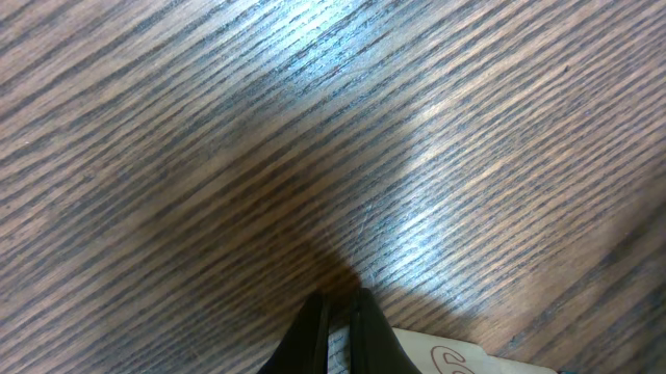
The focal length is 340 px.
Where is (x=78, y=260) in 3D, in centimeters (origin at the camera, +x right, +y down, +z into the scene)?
(-6.7, 1.9, 8.8)

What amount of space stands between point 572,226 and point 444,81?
5.8 cm

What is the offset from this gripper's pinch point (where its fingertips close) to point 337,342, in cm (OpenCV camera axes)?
(0.2, 1.2, 0.4)

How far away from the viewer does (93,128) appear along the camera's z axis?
8.2 cm

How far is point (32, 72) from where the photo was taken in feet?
0.26

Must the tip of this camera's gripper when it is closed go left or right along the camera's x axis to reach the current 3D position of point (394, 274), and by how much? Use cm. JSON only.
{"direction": "right", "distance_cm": 1.8}

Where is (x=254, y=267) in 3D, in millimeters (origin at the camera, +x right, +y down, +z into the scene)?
(-22, 22, 93)

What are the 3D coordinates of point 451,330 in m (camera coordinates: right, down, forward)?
(0.035, 0.043, 0.102)

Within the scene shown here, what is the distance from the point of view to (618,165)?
0.315 ft

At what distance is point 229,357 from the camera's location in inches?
3.83

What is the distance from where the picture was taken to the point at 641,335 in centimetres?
10.8

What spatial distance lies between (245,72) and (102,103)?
0.115 ft

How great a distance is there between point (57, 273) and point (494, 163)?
0.12 m

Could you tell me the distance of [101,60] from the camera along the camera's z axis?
0.260 ft

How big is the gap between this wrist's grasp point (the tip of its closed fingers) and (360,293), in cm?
1.2

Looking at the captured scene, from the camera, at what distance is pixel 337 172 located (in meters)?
0.09

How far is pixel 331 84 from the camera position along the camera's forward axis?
8.5 centimetres

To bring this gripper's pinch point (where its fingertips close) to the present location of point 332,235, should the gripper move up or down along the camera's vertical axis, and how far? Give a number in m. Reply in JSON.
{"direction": "up", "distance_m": 0.021}

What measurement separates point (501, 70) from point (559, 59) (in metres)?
0.02

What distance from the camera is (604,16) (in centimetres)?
8.8

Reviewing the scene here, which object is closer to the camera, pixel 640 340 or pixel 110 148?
pixel 110 148

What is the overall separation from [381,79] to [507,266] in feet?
0.21

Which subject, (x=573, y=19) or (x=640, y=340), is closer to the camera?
(x=573, y=19)

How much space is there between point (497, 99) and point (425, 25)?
27 millimetres

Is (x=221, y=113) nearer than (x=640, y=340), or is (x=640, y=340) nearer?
(x=221, y=113)
